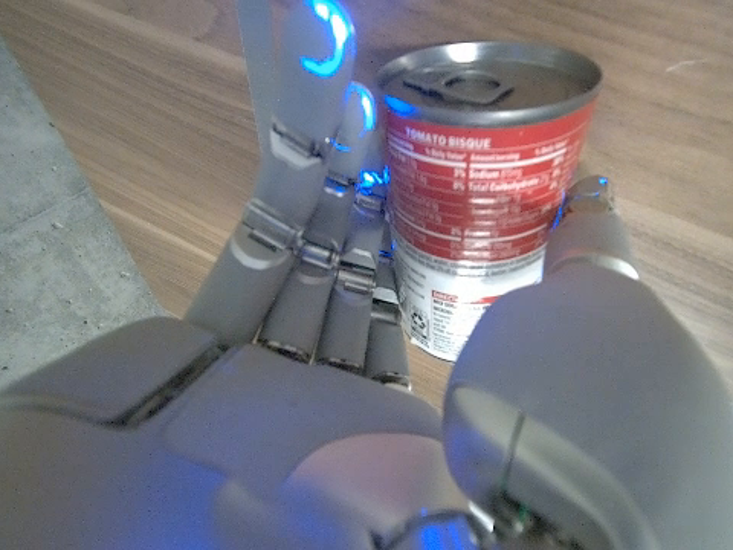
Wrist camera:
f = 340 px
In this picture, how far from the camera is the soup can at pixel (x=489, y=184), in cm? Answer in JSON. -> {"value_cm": 9.6}
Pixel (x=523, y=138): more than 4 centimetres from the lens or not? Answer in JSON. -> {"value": true}
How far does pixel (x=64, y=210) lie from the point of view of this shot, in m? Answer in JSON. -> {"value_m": 0.349}
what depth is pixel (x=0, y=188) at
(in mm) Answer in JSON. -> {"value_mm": 305}
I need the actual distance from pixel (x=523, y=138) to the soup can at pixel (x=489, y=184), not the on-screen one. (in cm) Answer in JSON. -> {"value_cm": 1.4}
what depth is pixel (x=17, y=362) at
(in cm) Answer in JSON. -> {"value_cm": 36.3}
